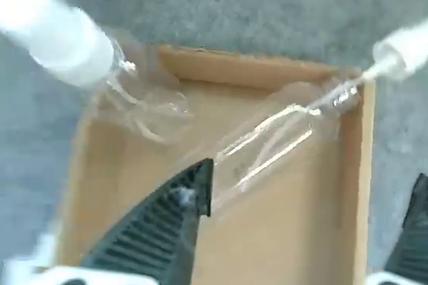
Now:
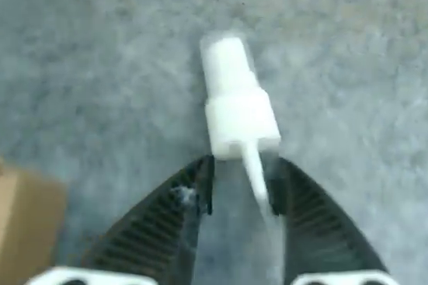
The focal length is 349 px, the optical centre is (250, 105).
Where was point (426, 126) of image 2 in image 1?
out of view
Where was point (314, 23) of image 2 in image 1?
out of view
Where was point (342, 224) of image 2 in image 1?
on the gripper
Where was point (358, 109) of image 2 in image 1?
out of view
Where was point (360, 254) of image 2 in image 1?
on the gripper
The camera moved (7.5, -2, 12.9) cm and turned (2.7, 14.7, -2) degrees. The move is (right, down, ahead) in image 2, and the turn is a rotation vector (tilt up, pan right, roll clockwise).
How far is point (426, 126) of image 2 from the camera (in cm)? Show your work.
Match in image 1: out of view, so can't triangulate
Estimated depth ~ 13.4 cm
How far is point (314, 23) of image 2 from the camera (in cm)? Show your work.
Match in image 1: out of view, so can't triangulate
Estimated depth ~ 13.9 cm
